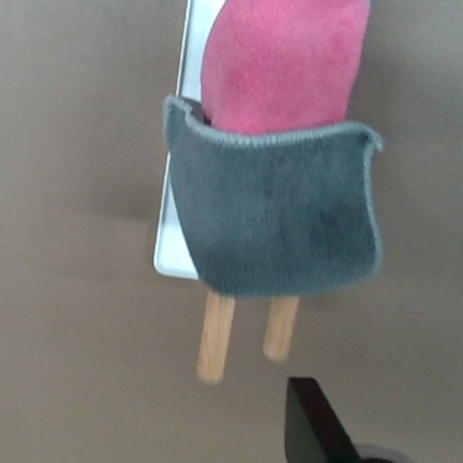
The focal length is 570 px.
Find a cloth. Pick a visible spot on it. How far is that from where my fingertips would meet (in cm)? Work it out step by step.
Where the fingertips would meet: pixel (119, 405), depth ≈ 16.4 cm
Cloth: pixel (282, 126), depth ≈ 26.3 cm
Ahead = object depth - fingertip depth = 26.3 - 16.4 = 9.9 cm
Right of the fingertips ≈ 6.9 cm
Down from the fingertips ≈ -9.2 cm
Distance = √(ahead² + right² + down²) = √(9.9² + 6.9² + (-9.2)²) = 15.2 cm
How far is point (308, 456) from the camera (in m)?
0.126
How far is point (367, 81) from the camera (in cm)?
38.1
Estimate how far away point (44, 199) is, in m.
0.421
